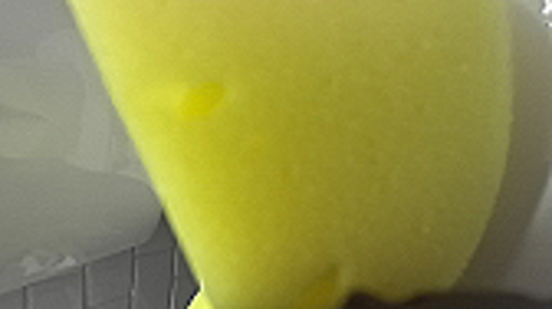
Camera-to-pixel (34,189) range?
Answer: about 280 mm
the depth at pixel (123,208)?
Answer: about 337 mm
Which of these two is further from the camera: pixel (60,113), pixel (110,221)?
Answer: pixel (110,221)
